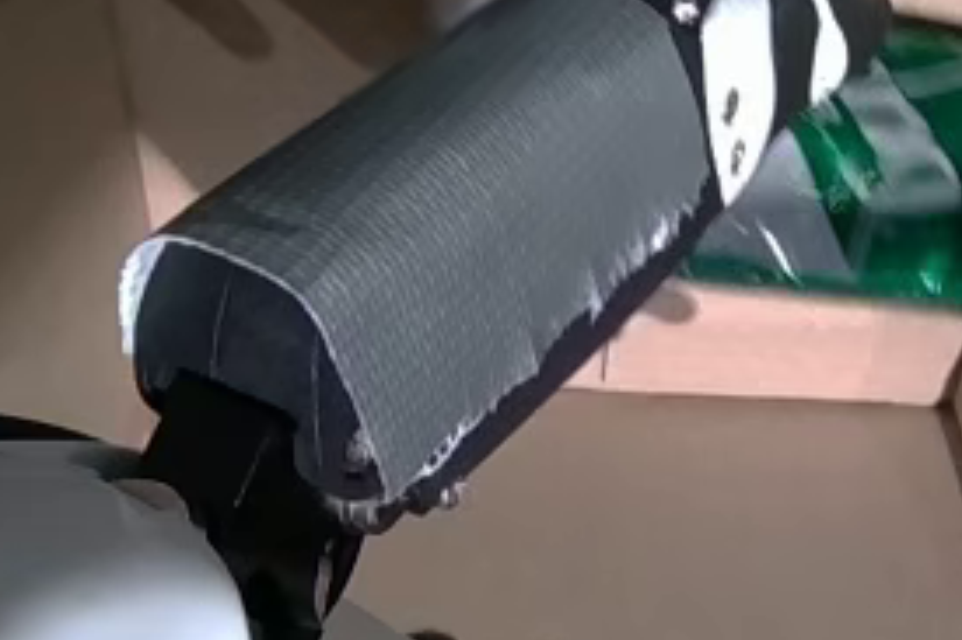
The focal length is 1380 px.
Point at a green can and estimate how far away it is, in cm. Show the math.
Location: (960, 180)
Edges: (898, 297), (932, 27)
Span in pixels = √((932 − 898)² + (297 − 27)²) = 272 px
Real span ≈ 5.2 cm
Distance from the camera = focal length × real span / span in pixels = 1380 × 5.2 / 272 = 26.4 cm
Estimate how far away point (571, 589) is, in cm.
31.4
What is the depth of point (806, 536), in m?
0.326
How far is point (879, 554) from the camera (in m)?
0.321
